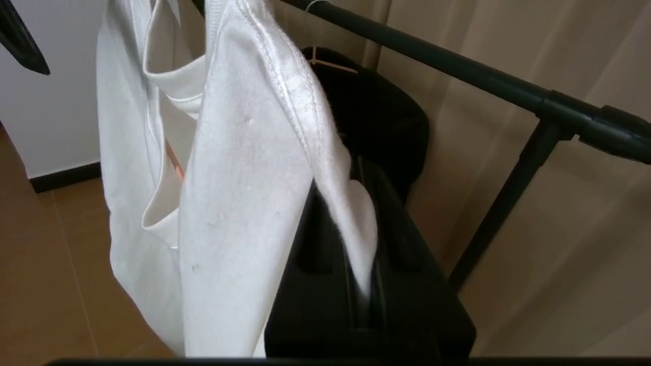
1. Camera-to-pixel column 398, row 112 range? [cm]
59.8
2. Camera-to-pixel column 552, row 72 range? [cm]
53.0
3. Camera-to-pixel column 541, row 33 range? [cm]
52.5
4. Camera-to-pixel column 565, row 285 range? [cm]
62.3
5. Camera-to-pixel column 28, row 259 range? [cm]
123.2
